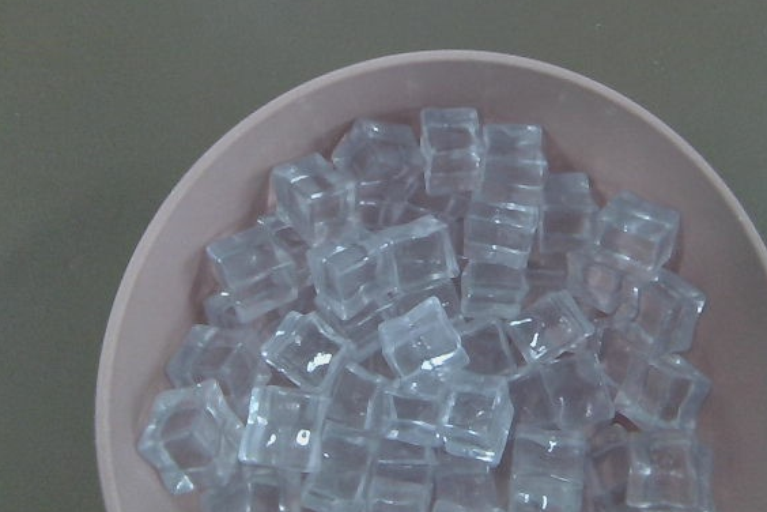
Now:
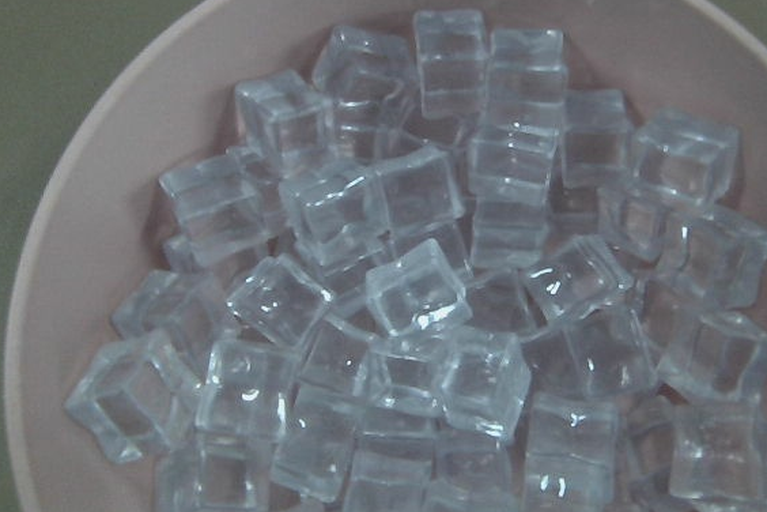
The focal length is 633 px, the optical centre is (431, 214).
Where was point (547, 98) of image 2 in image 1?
[528, 183]
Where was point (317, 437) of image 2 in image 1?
[339, 467]
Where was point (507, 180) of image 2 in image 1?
[494, 247]
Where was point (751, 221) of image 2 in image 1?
[688, 283]
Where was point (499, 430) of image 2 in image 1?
[491, 456]
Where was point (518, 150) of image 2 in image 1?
[504, 225]
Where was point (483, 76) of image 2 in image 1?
[478, 163]
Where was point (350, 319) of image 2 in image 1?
[362, 364]
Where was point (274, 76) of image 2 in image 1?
[302, 159]
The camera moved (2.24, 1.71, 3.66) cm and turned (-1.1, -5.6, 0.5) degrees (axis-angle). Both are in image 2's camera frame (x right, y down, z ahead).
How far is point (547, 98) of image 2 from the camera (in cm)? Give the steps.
Same point in image 1: (528, 183)
Lens distortion: small
Without the rotation = (528, 183) rotated by (1.1, 5.6, -0.5) degrees = (592, 169)
Parallax in y = 169 − 98 = 71 px
Pixels from centre = 169 − 214 = -45 px
Depth = (focal length × move down − pixels from centre × move ahead) / parallax = (633 × 1.71 − (-45) × 3.66) / 71 = (1082.43 − (-164.7)) / 71 = 1247.13 / 71 = 17.6 cm
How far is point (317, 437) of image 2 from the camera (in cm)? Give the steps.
Same point in image 1: (339, 467)
Lens distortion: small
Without the rotation = (339, 467) rotated by (1.1, 5.6, -0.5) degrees = (404, 451)
Parallax in x = 404 − 317 = 87 px
Pixels from centre = 404 − 431 = -27 px
Depth = (focal length × move right − pixels from centre × move ahead) / parallax = (633 × 2.24 − (-27) × 3.66) / 87 = (1417.92 − (-98.82)) / 87 = 1516.74 / 87 = 17.4 cm
